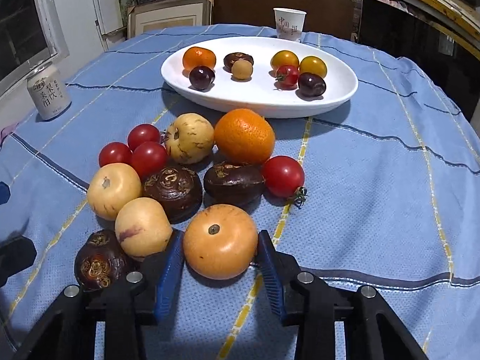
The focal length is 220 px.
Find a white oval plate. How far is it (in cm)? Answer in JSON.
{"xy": [258, 94], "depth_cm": 24.1}
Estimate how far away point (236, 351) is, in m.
0.09
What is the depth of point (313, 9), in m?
0.84
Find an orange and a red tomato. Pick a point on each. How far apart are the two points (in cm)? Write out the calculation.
Orange: pixel (244, 135), depth ~ 14.9 cm
Red tomato: pixel (116, 151), depth ~ 16.6 cm
Difference in the image plane ~ 10.3 cm
Depth difference = 16.6 - 14.9 = 1.7 cm
Total distance = sqrt(difference in the image plane**2 + depth difference**2) = sqrt(10.3**2 + 1.7**2) = 10.4 cm
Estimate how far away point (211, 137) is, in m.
0.16
